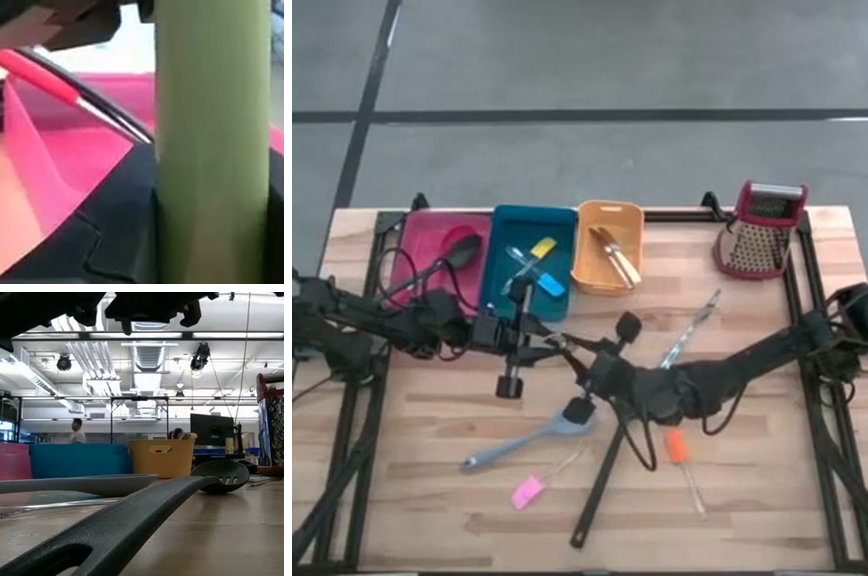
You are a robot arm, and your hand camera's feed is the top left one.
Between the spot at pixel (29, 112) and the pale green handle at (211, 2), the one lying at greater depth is the spot at pixel (29, 112).
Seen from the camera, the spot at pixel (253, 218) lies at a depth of 0.08 m.
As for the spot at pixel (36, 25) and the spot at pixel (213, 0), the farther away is the spot at pixel (36, 25).
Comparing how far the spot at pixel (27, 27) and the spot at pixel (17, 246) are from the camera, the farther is the spot at pixel (17, 246).
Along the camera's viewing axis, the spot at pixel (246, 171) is 0.08 m out.
